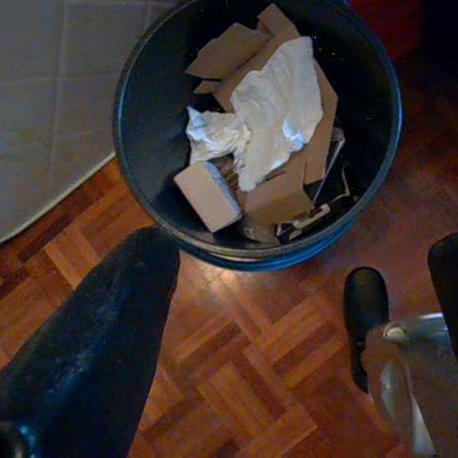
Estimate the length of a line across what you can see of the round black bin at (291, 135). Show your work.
Actual span: about 24.3 cm
Endpoints: (114, 135), (399, 135)
Span in pixels = 399 - 114 = 285 px
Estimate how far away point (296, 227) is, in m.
0.416
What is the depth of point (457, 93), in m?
0.606
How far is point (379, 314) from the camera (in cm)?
54.6
